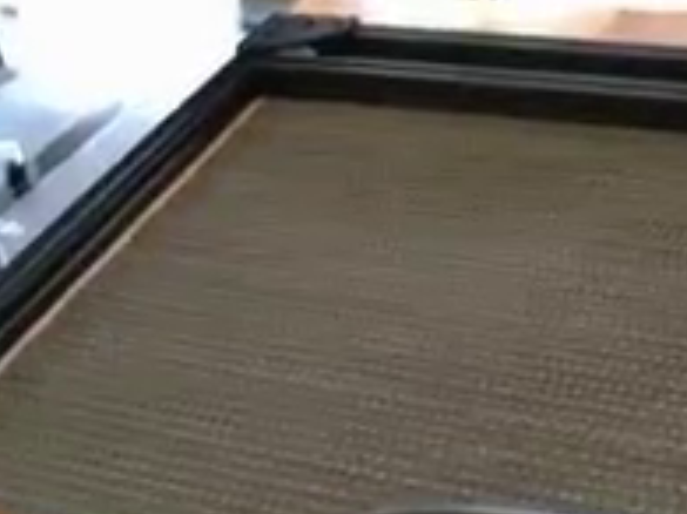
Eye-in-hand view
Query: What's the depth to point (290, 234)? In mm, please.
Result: About 566 millimeters.
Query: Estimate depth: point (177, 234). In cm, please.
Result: About 57.4 centimeters.
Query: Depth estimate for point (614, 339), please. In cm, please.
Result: About 47.0 centimeters.
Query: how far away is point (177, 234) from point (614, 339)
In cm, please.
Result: About 22.6 centimeters.
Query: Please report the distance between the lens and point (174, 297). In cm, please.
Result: About 52.4 centimeters.
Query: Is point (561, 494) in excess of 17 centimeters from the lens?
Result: Yes.
